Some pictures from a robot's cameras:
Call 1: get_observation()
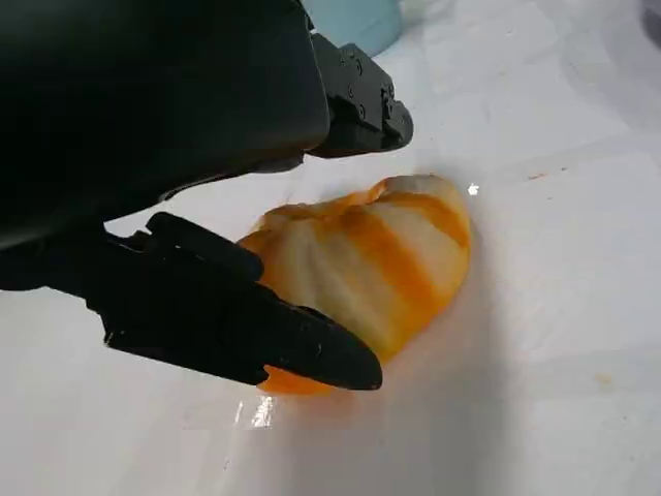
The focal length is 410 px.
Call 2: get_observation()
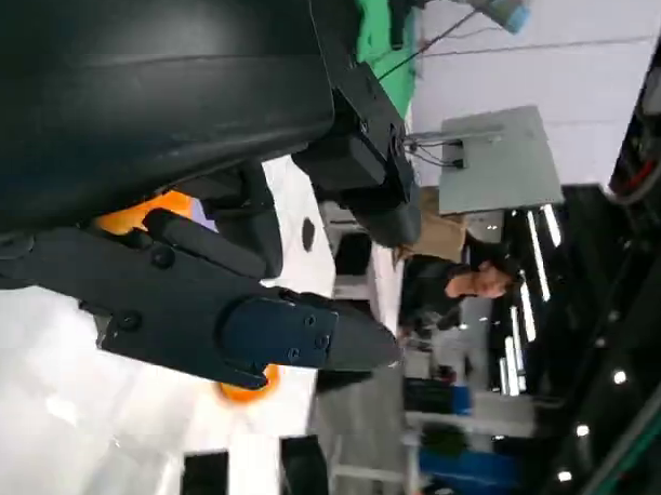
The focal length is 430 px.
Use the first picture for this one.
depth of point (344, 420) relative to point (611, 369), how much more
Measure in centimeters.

roughly 3.2 cm

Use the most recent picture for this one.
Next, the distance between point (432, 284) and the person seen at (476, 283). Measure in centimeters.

roughly 20.8 cm

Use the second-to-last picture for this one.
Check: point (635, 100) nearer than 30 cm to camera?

yes

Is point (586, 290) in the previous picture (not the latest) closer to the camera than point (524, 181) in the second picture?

yes

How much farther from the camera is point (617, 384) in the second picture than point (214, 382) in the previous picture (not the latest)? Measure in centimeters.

355.8 cm

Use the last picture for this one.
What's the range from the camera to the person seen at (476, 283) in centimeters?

roughly 196.1 cm

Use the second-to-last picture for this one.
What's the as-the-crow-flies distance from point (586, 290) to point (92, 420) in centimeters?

roughly 25.6 cm

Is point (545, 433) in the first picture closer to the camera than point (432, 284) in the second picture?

yes

